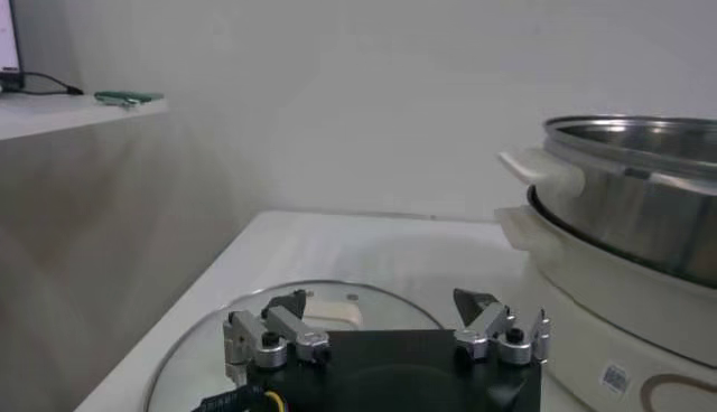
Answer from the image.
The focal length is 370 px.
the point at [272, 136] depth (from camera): 670 mm
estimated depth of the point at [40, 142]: 719 mm
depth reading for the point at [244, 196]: 717 mm
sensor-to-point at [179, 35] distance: 624 mm
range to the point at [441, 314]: 429 mm
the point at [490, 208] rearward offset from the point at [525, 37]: 106 mm
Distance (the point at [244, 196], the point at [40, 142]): 419 mm
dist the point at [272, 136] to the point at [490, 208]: 420 mm
